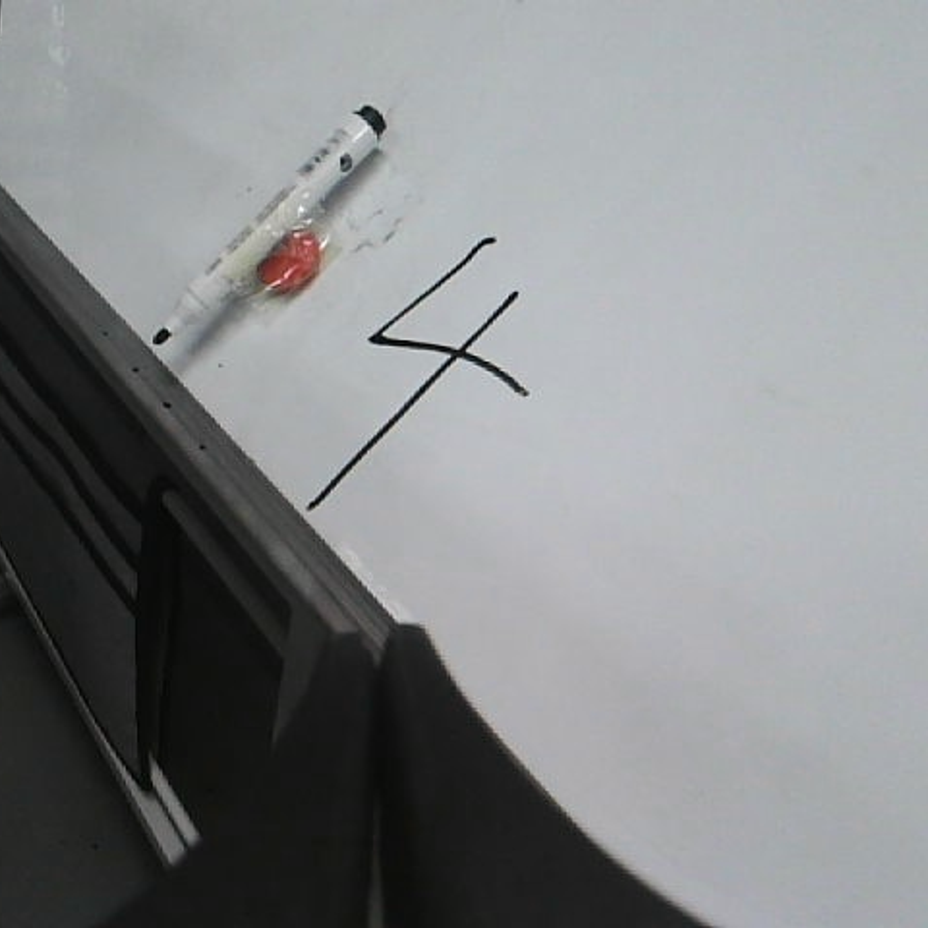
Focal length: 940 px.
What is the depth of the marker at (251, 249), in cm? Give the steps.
Physical span ≈ 13.1 cm
Edges: (169, 337), (379, 113)
Span in the image = √((379 − 169)² + (337 − 113)²) = 307 px
Distance from the camera = focal length × physical span / span in the image = 940 × 13.1 / 307 = 40.1 cm
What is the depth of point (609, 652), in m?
0.27
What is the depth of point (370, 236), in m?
0.38
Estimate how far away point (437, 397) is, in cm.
33.6
